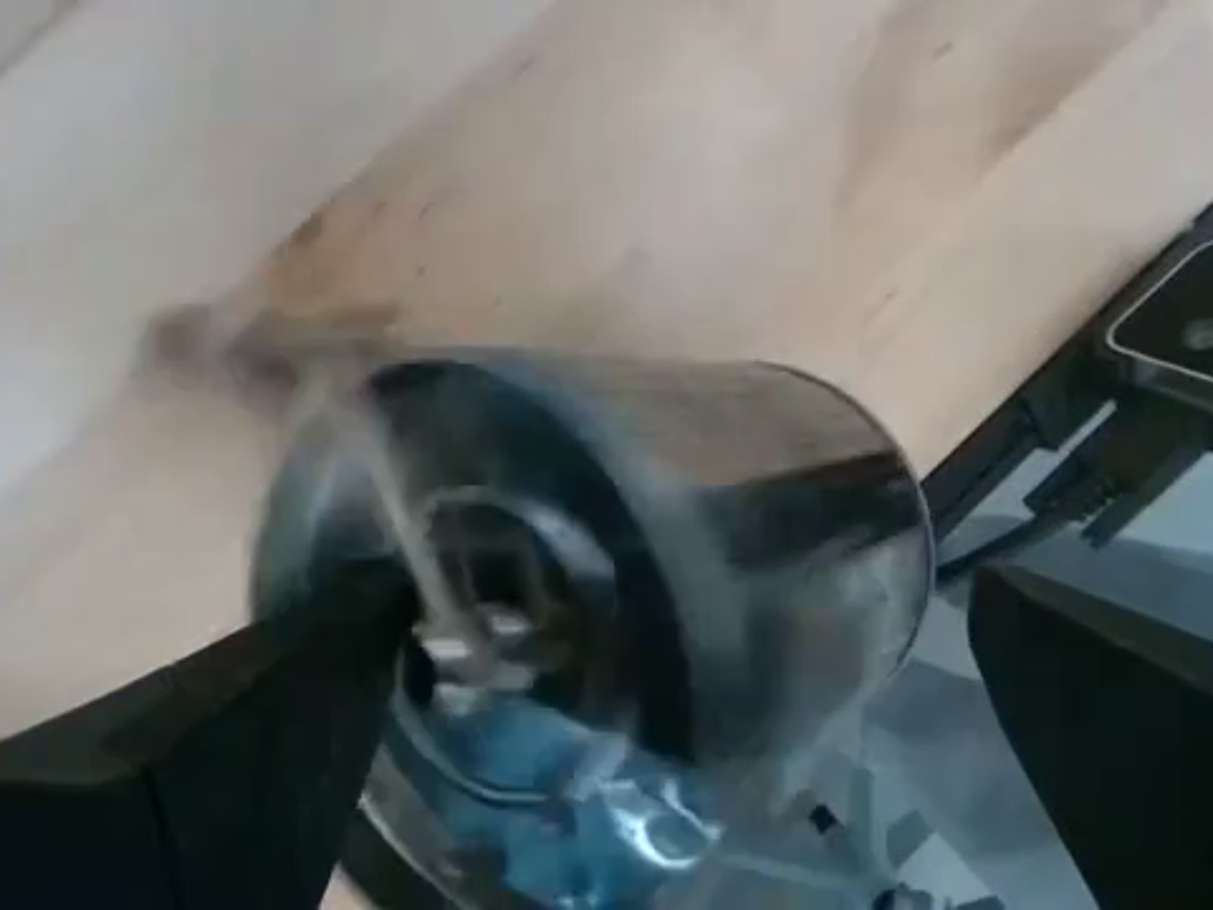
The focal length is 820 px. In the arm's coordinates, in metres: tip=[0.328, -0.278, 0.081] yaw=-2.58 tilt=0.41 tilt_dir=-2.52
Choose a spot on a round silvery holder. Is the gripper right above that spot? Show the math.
Round silvery holder: pixel (592, 607)
Going straight down, the gripper lands at: (696, 606)
Offset right in the picture: about -0.013 m
Offset up in the picture: about 0.001 m
Picture right, in the arm's axes = (cos(yaw), sin(yaw)) = (cos(-2.58), sin(-2.58)) = (-0.846, -0.533)
Picture up, in the arm's axes = (-sin(yaw), cos(yaw)) = (0.533, -0.846)
Move = offset right * picture right + offset up * picture up = -0.013 * (-0.846, -0.533) + 0.001 * (0.533, -0.846) = (0.012, 0.006) m
Target = tip + move = (0.328, -0.278) + (0.012, 0.006) = (0.340, -0.272) m
Length of the move = sqrt(0.012^2 + 0.006^2) = 0.013 m
Lined up (within 0.02 m)? 0.013 < 0.02, so yes
